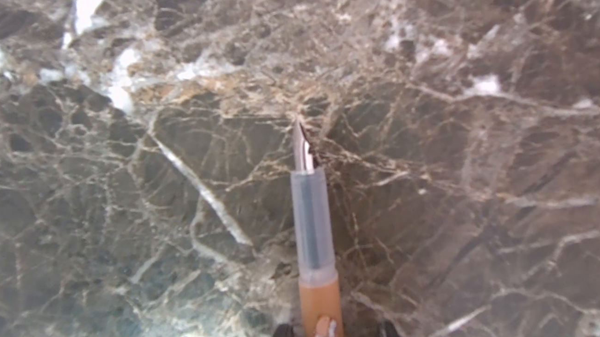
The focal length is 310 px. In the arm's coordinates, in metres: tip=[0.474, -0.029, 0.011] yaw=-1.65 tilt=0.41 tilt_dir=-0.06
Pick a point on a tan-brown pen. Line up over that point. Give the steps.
Tan-brown pen: pixel (319, 282)
Where the gripper would land: (330, 315)
Offset right in the picture: about -0.003 m
Offset up in the picture: about 0.011 m
Picture right, in the arm's axes = (cos(yaw), sin(yaw)) = (cos(-1.65), sin(-1.65)) = (-0.079, -0.997)
Picture up, in the arm's axes = (-sin(yaw), cos(yaw)) = (0.997, -0.079)
Move = offset right * picture right + offset up * picture up = -0.003 * (-0.079, -0.997) + 0.011 * (0.997, -0.079) = (0.011, 0.002) m
Goal = tip + move = (0.474, -0.029) + (0.011, 0.002) = (0.485, -0.027) m
Length of the move = sqrt(0.011^2 + 0.002^2) = 0.011 m
Lined up to begin with (within 0.02 m)? 0.011 < 0.02, so yes
